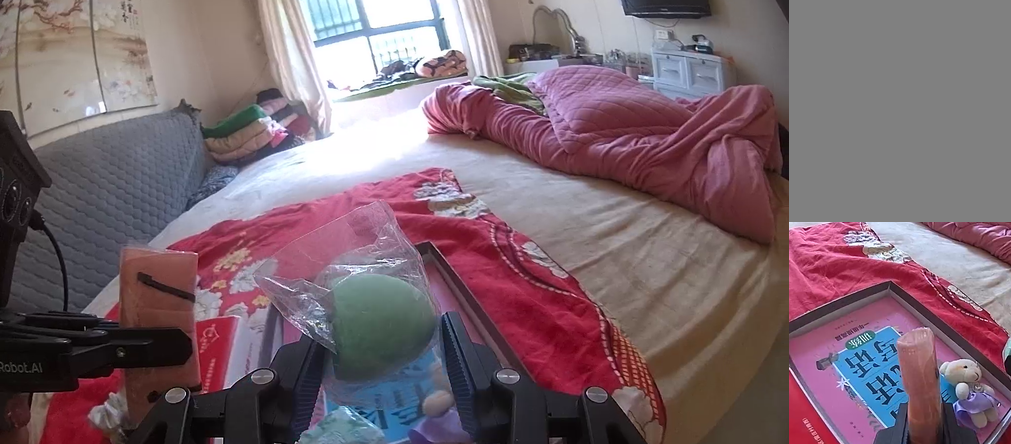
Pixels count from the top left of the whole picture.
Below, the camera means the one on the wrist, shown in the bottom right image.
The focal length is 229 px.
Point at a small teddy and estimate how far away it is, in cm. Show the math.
Location: (971, 392)
Edges: (955, 360), (985, 426)
Span in pixels = sqrt((985 - 955)^2 + (426 - 360)^2) = 72 px
True span ≈ 9.5 cm
Distance = focal length * true span / span in pixels = 229 * 9.5 / 72 = 30.2 cm
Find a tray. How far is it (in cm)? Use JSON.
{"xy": [818, 344], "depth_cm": 30.8}
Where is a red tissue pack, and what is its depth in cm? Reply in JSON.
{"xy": [792, 426], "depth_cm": 16.0}
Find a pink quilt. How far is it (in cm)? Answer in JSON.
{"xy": [1004, 232], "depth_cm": 63.6}
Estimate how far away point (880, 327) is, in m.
0.358
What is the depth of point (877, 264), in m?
0.441
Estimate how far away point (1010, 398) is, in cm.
32.3
